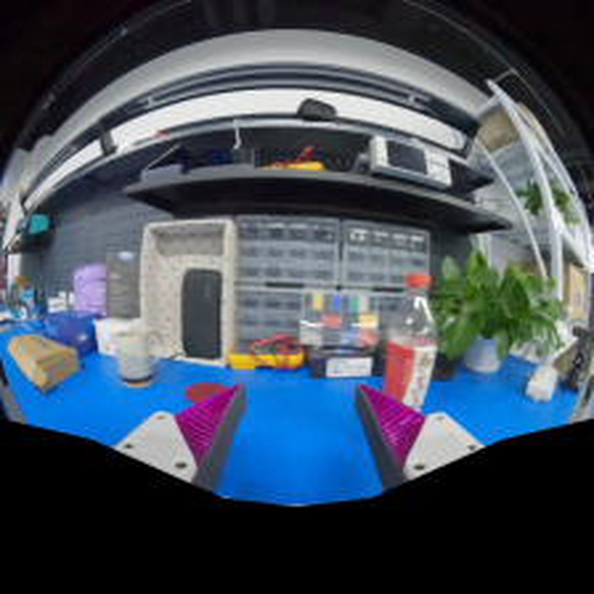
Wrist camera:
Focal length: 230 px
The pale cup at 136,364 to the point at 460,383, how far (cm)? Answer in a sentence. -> The distance of the pale cup at 136,364 from the point at 460,383 is about 69.5 cm.
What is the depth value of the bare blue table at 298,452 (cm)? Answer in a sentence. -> The image puts the bare blue table at 298,452 at a depth of 24.7 cm.
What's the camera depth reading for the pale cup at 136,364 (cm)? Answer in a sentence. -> The distance from the camera to the pale cup at 136,364 is 33.9 cm.
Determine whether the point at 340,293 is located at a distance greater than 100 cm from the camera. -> No.
